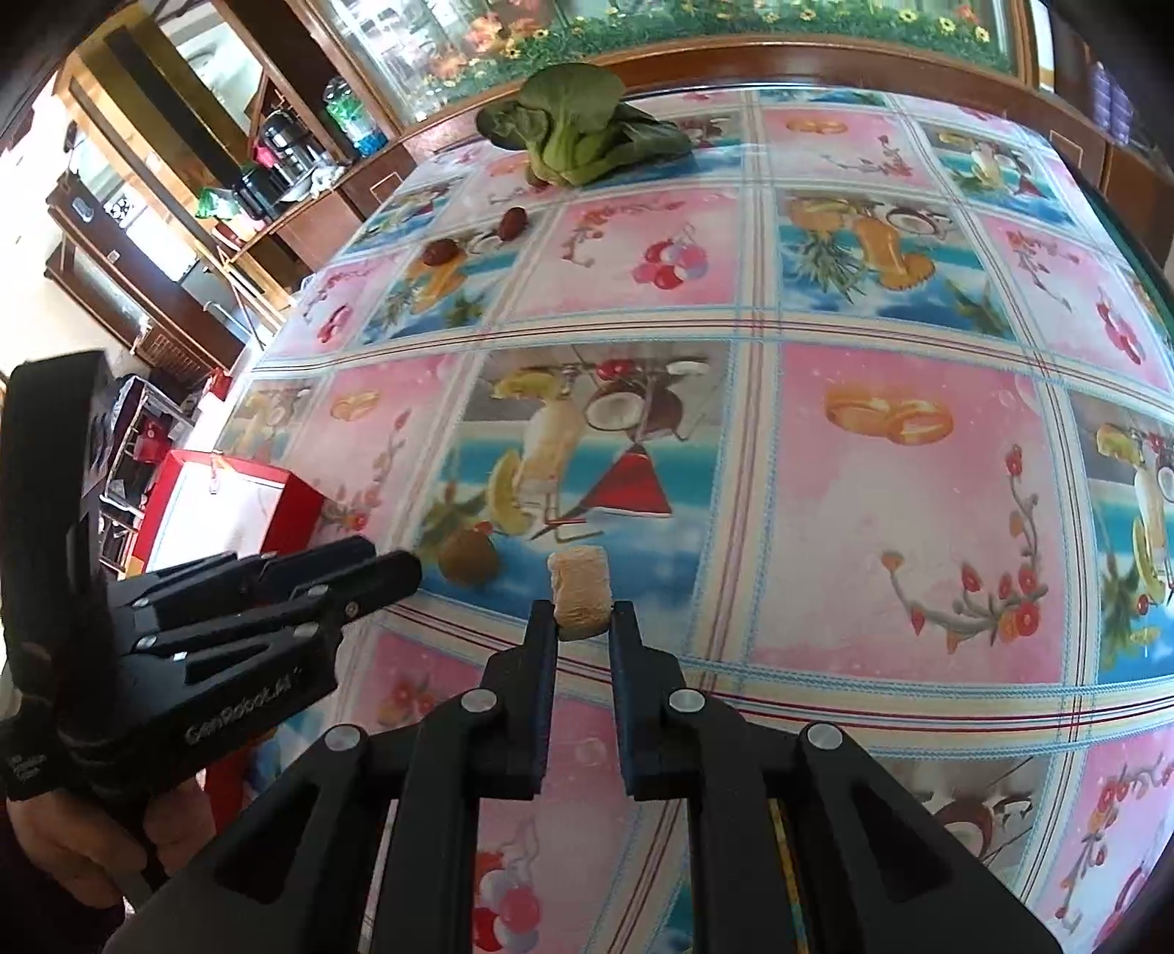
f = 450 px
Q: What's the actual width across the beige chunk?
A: 0.6 inches wide.
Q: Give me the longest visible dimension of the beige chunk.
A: That's around 1.0 inches.
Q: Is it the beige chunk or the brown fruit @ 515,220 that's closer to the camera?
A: That would be the beige chunk.
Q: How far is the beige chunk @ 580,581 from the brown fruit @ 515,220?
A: About 10.8 inches.
